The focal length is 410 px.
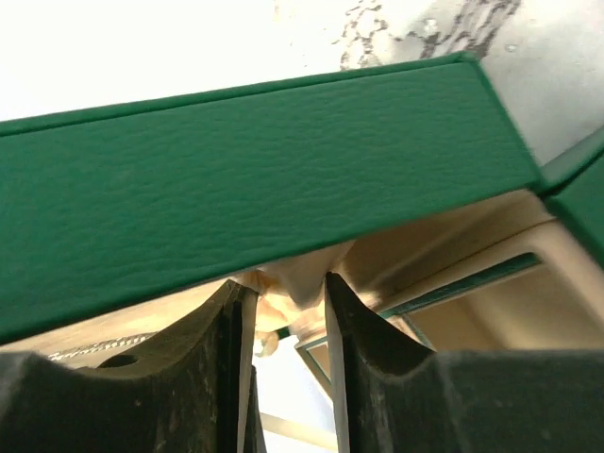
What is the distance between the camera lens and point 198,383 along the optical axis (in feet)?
0.228

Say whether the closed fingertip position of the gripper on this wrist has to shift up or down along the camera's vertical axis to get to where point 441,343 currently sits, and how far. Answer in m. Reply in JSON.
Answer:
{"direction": "down", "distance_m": 0.024}

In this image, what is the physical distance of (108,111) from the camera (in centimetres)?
8.1

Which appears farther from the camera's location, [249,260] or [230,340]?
[230,340]

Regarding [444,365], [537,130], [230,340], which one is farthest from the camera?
[537,130]

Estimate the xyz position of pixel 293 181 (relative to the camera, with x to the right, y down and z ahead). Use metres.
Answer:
(-0.002, -0.009, 0.081)

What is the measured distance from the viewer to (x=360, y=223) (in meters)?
0.080

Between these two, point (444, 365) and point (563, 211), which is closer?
point (444, 365)

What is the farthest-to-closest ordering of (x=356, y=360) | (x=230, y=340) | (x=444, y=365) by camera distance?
1. (x=230, y=340)
2. (x=356, y=360)
3. (x=444, y=365)

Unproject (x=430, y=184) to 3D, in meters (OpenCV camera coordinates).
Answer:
(0.026, -0.009, 0.084)

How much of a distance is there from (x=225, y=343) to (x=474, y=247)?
0.065 meters

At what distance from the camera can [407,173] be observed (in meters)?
0.085

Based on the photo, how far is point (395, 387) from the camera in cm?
4.4

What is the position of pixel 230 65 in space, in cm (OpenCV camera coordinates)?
(-4.7, -10.7, 27.1)

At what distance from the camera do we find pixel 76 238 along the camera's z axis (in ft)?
0.239

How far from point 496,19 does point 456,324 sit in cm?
10.3

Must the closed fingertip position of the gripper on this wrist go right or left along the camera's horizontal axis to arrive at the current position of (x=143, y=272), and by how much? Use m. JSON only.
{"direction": "left", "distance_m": 0.024}

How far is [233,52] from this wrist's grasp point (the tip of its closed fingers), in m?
0.174

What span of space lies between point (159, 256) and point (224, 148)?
0.081ft

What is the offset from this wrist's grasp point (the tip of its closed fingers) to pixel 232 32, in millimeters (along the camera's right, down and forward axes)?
(-37, -137, 97)

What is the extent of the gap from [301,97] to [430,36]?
0.077 metres

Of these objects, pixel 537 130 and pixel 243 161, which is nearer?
pixel 243 161

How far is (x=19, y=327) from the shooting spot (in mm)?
67

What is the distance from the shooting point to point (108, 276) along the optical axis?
0.071 metres

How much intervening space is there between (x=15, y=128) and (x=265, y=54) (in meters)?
0.174

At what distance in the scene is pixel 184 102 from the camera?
0.083 meters
